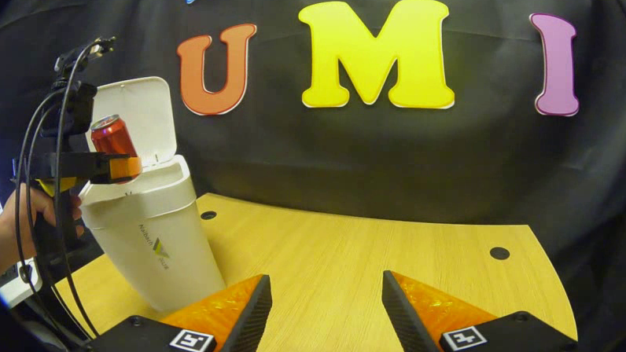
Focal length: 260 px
<question>For this image, determine the depth of the point at (460,228).
(A) 60.0 cm
(B) 31.1 cm
(C) 115.9 cm</question>
<answer>A</answer>
<question>Where along the depth axis is the point at (452,5), counting from the camera?
(A) 25.2 cm
(B) 58.4 cm
(C) 16.6 cm
(D) 38.4 cm</question>
<answer>D</answer>
<question>Check which of the point at (433,102) and the point at (487,320) is farther from the camera.
(A) the point at (487,320)
(B) the point at (433,102)</question>
<answer>B</answer>
<question>I'd like to know the distance between the point at (487,320) and the point at (270,27).
(A) 41.4 cm
(B) 71.6 cm
(C) 24.0 cm</question>
<answer>B</answer>
